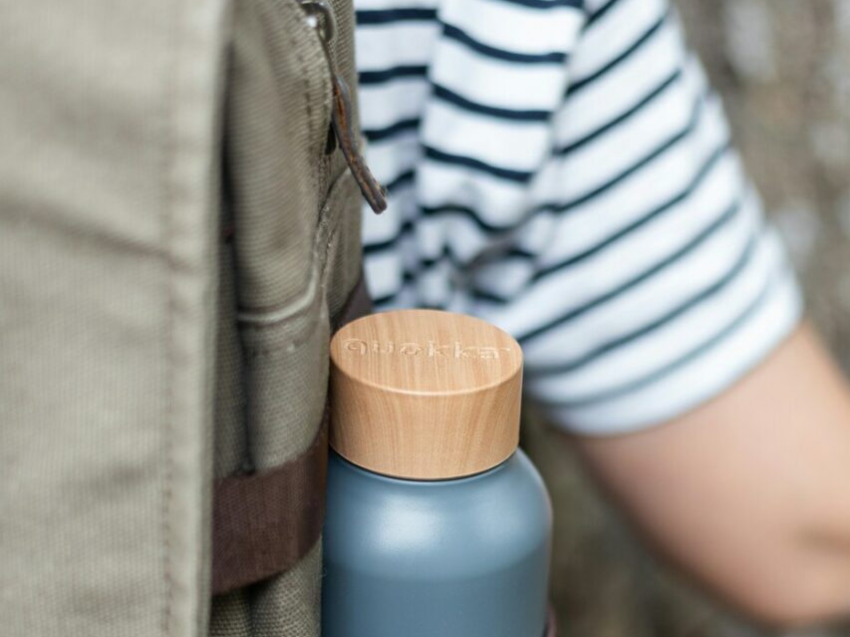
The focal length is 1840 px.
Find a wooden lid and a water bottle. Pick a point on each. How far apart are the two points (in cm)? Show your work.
Wooden lid: at (424, 394), depth ≈ 54.8 cm
Water bottle: at (428, 511), depth ≈ 56.1 cm
Offset in the image plane ≈ 3.6 cm
Depth offset = 56.1 − 54.8 = 1.3 cm
Total distance = √(offset in the image plane² + depth offset²) = √(3.6² + 1.3²) = 3.8 cm
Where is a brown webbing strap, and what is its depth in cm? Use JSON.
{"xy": [273, 505], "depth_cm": 53.5}
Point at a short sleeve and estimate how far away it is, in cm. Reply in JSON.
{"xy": [639, 230], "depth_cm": 70.4}
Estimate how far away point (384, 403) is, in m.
0.553
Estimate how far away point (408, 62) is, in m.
0.676
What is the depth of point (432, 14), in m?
0.674
